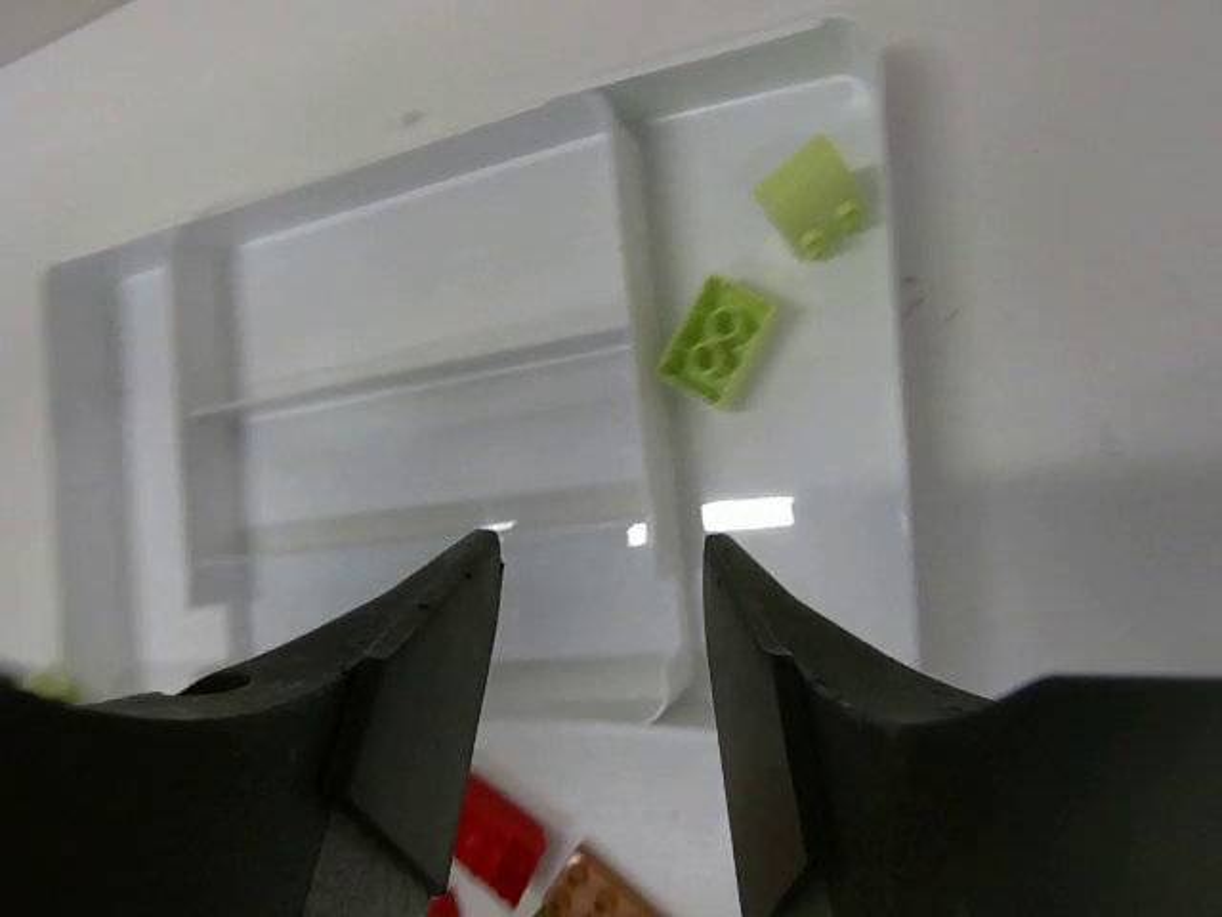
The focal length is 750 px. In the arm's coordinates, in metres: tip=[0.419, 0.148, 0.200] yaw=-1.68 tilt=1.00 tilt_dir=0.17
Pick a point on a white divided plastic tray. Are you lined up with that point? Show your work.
White divided plastic tray: pixel (358, 367)
Going straight down, the gripper lands at: (787, 527)
Offset right in the picture ≈ -0.221 m
Offset up in the picture ≈ 0.079 m
Picture right, in the arm's axes = (cos(yaw), sin(yaw)) = (cos(-1.68), sin(-1.68)) = (-0.109, -0.994)
Picture up, in the arm's axes = (-sin(yaw), cos(yaw)) = (0.994, -0.109)
Move = offset right · picture right + offset up · picture up = -0.221 · (-0.109, -0.994) + 0.079 · (0.994, -0.109) = (0.103, 0.211) m
Target = tip + move = (0.419, 0.148) + (0.103, 0.211) = (0.522, 0.359) m
Distance to move = √(0.103² + 0.211²) = 0.235 m
Lined up (within 0.02 m)? 0.235 ≥ 0.02, so no
